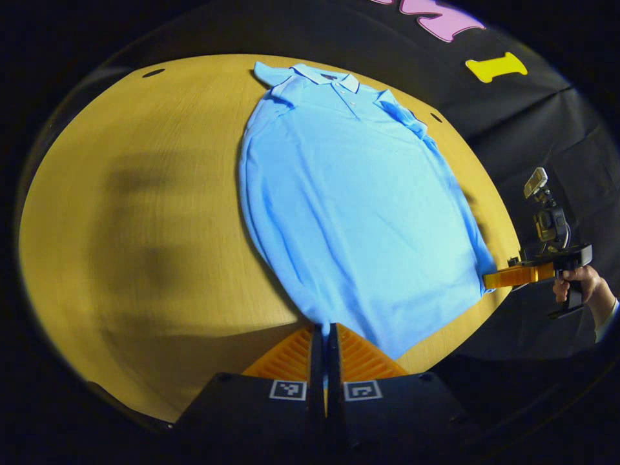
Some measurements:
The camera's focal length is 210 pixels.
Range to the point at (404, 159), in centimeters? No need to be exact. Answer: 27 centimeters
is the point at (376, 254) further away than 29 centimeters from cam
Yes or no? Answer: no
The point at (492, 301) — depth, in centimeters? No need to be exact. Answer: 24 centimeters
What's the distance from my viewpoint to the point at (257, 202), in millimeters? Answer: 156 millimeters
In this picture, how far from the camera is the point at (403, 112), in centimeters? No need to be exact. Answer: 32 centimeters
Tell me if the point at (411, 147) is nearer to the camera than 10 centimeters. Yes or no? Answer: no
